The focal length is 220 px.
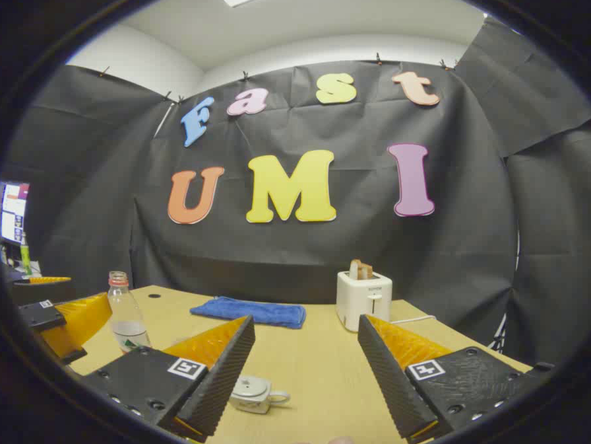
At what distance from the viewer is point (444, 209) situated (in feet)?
1.969

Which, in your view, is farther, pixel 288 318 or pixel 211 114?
pixel 211 114

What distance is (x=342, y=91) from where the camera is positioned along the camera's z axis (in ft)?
2.642

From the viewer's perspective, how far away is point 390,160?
684 millimetres

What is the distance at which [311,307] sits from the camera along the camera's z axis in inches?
27.86

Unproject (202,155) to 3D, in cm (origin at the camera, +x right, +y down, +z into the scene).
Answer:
(-48.1, -38.3, 94.7)

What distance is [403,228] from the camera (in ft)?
2.141

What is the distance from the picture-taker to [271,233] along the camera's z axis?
79.4cm

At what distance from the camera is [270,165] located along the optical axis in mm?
841

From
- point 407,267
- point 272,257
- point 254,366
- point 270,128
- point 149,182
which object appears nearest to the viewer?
point 254,366

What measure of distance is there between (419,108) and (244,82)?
3.283 feet

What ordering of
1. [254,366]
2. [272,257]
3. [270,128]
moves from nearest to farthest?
[254,366], [272,257], [270,128]

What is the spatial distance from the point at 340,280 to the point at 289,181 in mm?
459

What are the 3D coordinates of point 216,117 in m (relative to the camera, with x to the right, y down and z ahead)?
(-0.452, -0.662, 0.980)

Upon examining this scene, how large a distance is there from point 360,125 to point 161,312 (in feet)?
3.570

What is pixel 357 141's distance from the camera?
0.746 meters

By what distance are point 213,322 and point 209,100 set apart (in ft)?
4.365

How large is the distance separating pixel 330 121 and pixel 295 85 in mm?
357

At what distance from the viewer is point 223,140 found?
0.932m

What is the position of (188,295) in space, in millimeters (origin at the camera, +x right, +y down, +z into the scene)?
(-462, 348, 765)

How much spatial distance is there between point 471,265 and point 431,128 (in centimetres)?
62.1

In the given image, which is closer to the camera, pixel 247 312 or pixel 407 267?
pixel 247 312
